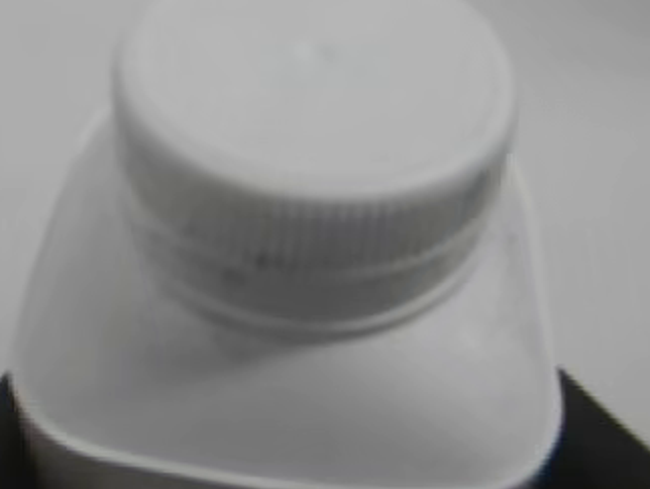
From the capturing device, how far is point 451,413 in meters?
0.10

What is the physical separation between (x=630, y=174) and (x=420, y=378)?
22.1cm

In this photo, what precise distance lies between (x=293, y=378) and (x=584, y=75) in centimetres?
26.5

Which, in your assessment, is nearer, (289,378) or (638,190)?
(289,378)

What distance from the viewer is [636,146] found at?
0.31 meters

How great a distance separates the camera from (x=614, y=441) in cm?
10.3

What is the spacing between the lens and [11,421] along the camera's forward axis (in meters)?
0.10

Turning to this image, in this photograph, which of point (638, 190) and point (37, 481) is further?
point (638, 190)

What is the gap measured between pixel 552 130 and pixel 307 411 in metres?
0.23

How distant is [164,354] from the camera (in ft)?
0.31

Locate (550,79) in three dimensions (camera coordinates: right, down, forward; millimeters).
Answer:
(73, -54, 327)

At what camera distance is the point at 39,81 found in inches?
10.95

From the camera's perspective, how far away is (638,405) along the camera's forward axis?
23.8 centimetres

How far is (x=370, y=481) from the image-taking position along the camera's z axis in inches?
3.70

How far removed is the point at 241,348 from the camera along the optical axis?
0.09 meters

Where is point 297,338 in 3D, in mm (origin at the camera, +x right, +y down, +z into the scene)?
(-3, 9, 93)

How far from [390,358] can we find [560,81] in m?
0.25

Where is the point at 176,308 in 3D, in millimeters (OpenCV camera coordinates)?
(-14, 6, 94)

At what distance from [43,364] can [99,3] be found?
0.770 ft
